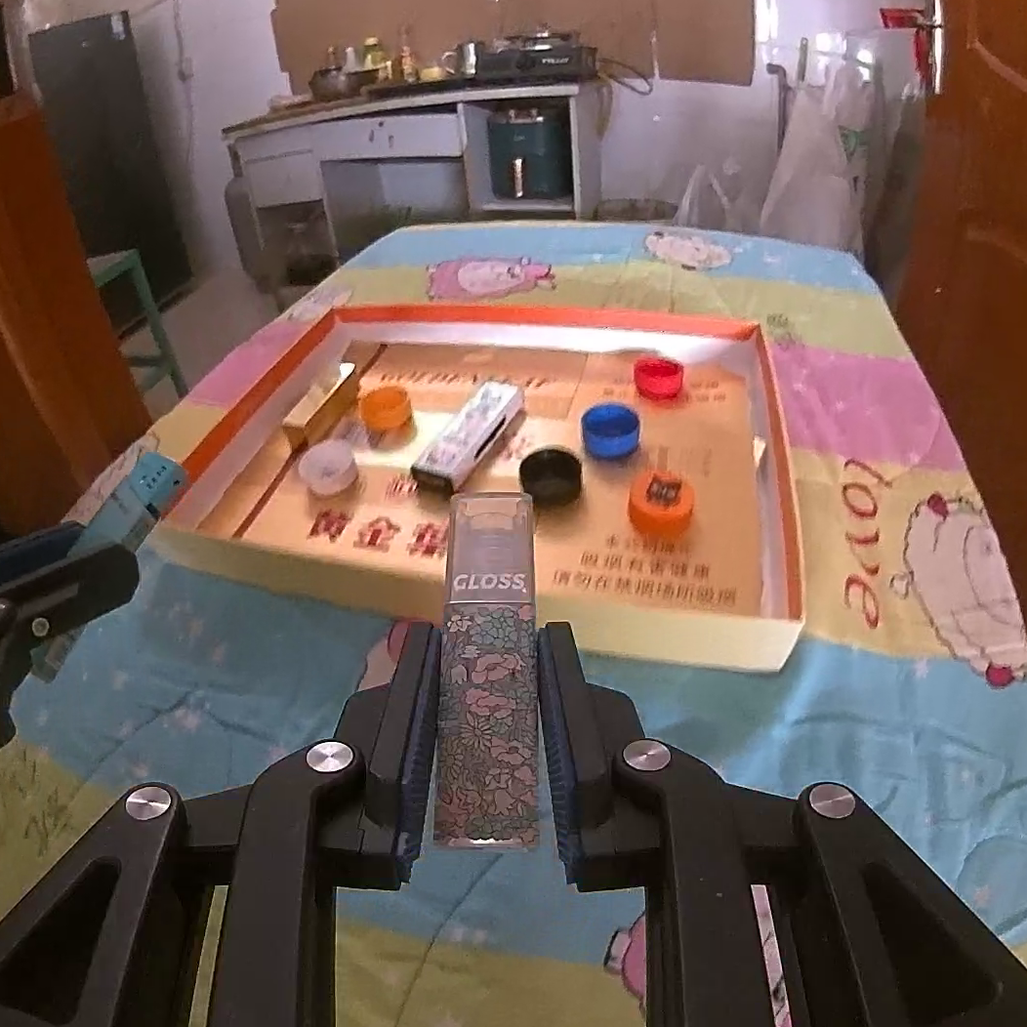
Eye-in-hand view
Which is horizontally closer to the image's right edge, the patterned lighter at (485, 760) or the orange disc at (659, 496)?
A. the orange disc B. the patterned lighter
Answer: A
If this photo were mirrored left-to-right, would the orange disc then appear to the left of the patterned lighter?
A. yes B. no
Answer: A
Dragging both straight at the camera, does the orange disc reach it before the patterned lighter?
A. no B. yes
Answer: A
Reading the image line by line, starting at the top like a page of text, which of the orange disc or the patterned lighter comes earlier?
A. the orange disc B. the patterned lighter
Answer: A
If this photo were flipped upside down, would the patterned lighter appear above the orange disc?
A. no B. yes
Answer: B
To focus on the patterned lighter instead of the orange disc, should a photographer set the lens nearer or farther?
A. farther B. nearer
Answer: B
